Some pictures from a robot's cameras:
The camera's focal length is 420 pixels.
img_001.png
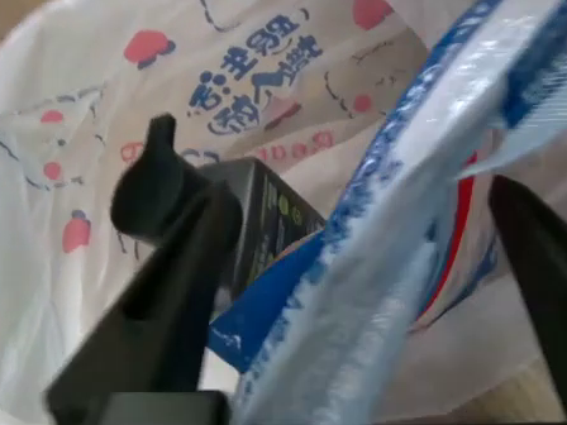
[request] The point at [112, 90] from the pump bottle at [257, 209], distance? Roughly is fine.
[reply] About 135 mm.
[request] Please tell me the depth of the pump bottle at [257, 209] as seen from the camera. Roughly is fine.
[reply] 153 mm from the camera.
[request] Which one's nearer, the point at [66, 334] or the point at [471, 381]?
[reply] The point at [471, 381].
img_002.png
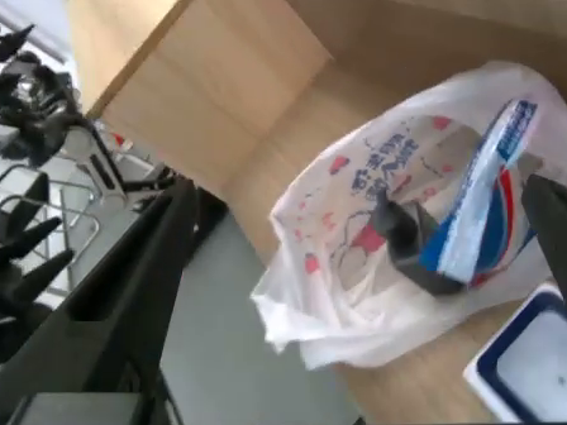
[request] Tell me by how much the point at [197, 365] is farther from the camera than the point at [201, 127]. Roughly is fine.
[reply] Around 944 mm deeper.
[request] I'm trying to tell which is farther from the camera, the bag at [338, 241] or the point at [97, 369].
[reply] The bag at [338, 241], by depth.
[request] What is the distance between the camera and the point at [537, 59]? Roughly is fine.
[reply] 439 mm, roughly.
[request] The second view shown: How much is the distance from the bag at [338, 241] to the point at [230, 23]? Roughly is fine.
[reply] 385 mm
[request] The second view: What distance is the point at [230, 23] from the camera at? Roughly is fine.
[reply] Estimated at 643 mm.
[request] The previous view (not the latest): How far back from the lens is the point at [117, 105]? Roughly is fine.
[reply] I'd estimate 245 mm.
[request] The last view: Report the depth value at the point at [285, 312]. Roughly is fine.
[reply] The depth is 398 mm.
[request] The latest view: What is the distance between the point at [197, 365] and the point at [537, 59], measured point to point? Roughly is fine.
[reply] Somewhere around 1566 mm.
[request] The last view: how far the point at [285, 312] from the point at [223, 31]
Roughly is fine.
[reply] That's roughly 457 mm.
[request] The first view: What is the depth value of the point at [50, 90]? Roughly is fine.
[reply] I'd estimate 221 mm.
